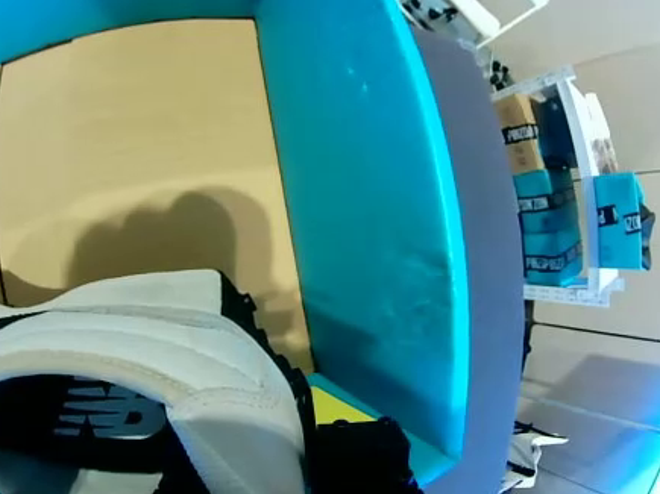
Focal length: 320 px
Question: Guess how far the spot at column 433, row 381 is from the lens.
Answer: It's roughly 12cm from the lens.

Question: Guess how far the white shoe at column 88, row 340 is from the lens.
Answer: It's roughly 6cm from the lens.

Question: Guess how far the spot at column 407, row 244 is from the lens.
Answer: It's roughly 12cm from the lens.

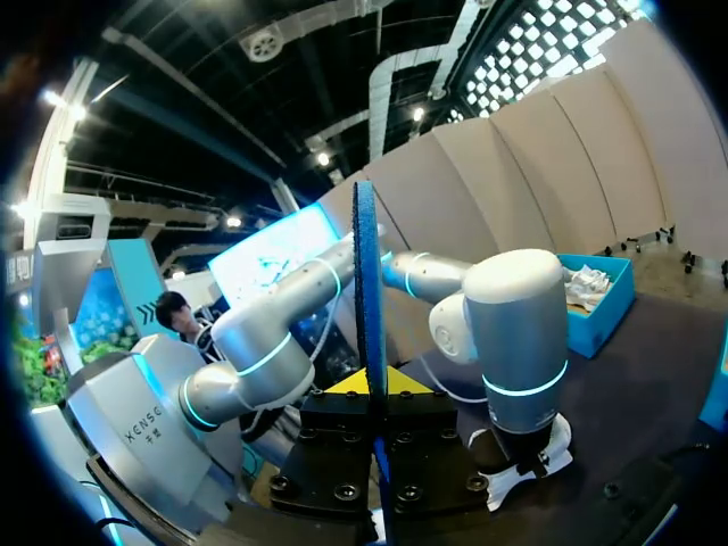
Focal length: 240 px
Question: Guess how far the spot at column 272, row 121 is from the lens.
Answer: It's roughly 384cm from the lens.

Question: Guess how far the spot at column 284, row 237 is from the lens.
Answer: It's roughly 174cm from the lens.

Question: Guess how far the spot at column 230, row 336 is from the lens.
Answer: It's roughly 31cm from the lens.

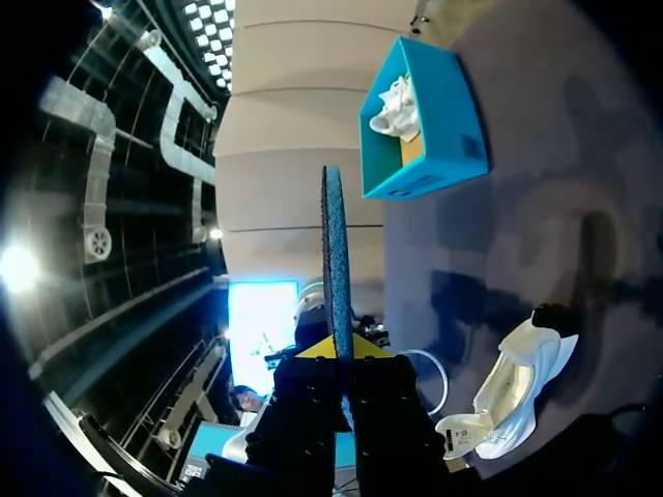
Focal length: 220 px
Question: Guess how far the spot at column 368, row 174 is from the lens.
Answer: It's roughly 63cm from the lens.

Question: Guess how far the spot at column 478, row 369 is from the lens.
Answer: It's roughly 34cm from the lens.

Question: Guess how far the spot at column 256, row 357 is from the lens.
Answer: It's roughly 160cm from the lens.

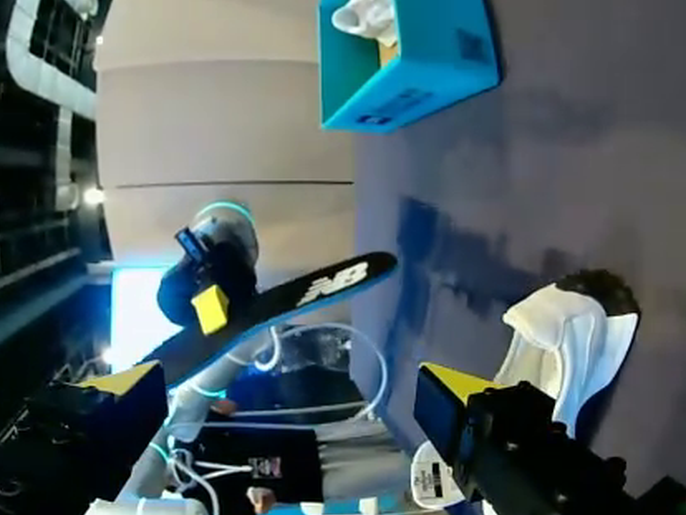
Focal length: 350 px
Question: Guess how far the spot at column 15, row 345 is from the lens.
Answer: It's roughly 333cm from the lens.

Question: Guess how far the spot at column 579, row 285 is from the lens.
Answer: It's roughly 23cm from the lens.

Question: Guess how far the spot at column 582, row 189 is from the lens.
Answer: It's roughly 27cm from the lens.

